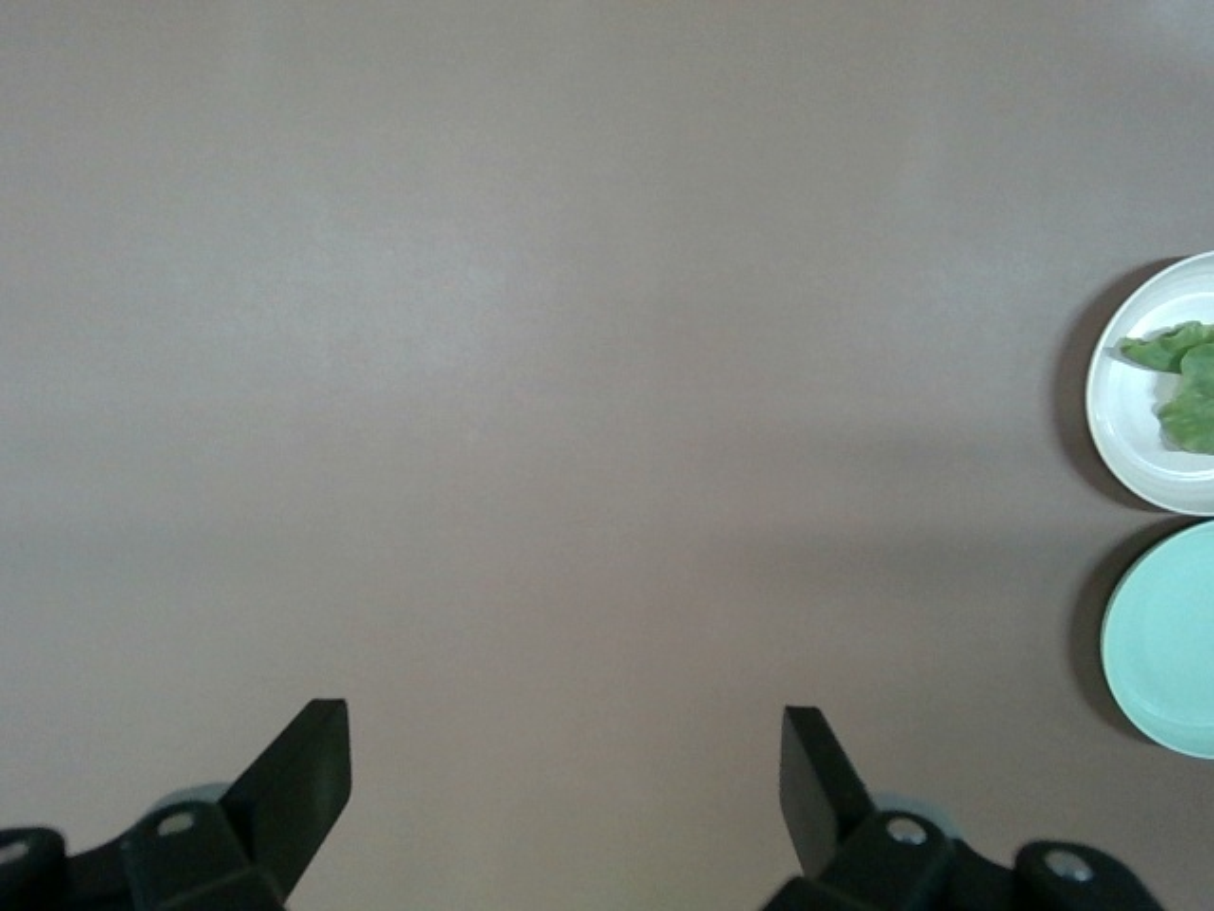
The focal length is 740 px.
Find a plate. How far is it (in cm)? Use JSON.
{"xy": [1158, 636], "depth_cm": 58.4}
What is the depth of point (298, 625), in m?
0.623
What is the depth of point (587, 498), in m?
0.598
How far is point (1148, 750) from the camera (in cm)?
60.9
